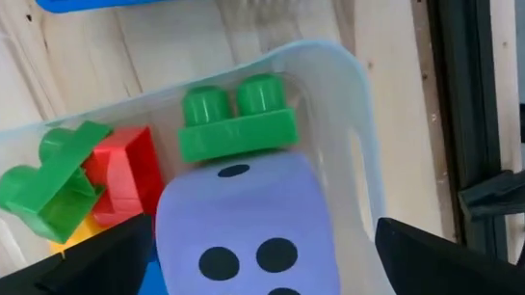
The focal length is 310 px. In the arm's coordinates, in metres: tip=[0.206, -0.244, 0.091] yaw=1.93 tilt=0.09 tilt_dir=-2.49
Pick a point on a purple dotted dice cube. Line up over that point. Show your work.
Purple dotted dice cube: pixel (250, 246)
Spot straight below the gripper: (264, 213)
Error right in the picture ≈ -0.005 m
Error up in the picture ≈ -0.014 m
Picture right, in the arm's axes = (cos(yaw), sin(yaw)) = (cos(1.93), sin(1.93)) = (-0.352, 0.936)
Picture up, in the arm's axes = (-sin(yaw), cos(yaw)) = (-0.936, -0.352)
Move = error right × picture right + error up × picture up = -0.005 × (-0.352, 0.936) + (-0.014) × (-0.936, -0.352) = (0.015, 0.000) m
Target = tip + move = (0.206, -0.244) + (0.015, 0.000) = (0.221, -0.244) m
Length of the move = √(0.015² + 0.000²) = 0.015 m
Already lined up (within 0.02 m)? 0.015 < 0.02, so yes
